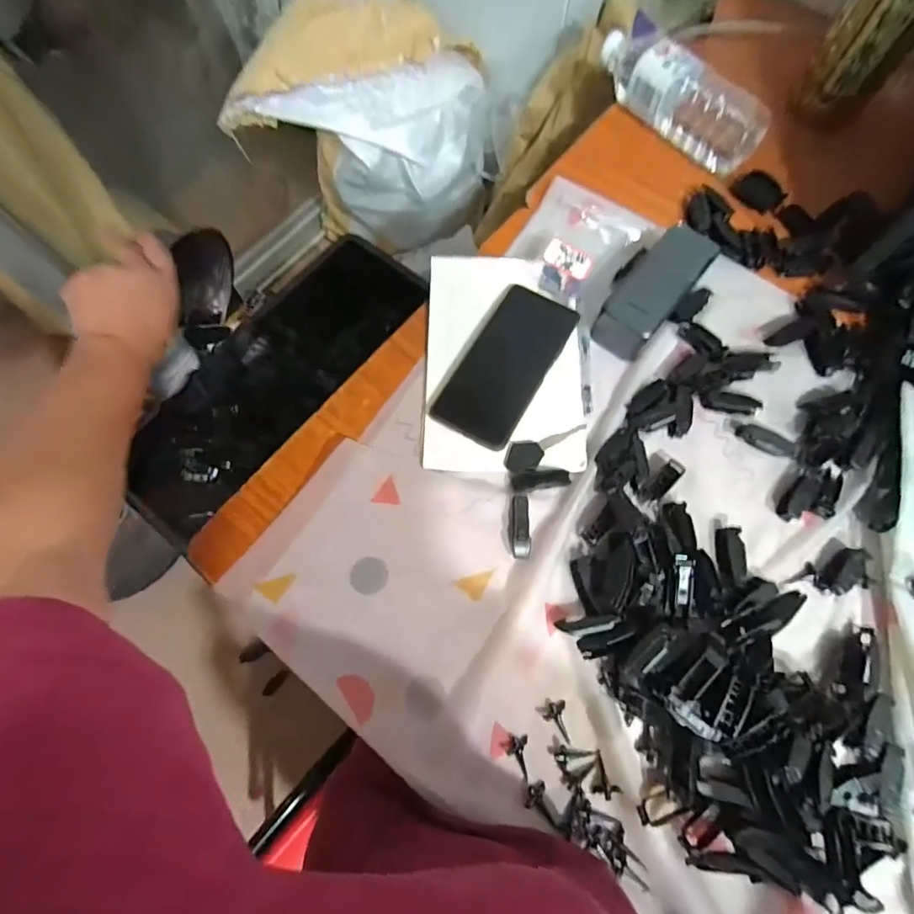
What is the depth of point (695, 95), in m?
0.498
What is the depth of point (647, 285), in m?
0.435
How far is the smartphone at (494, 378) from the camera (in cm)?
45.2
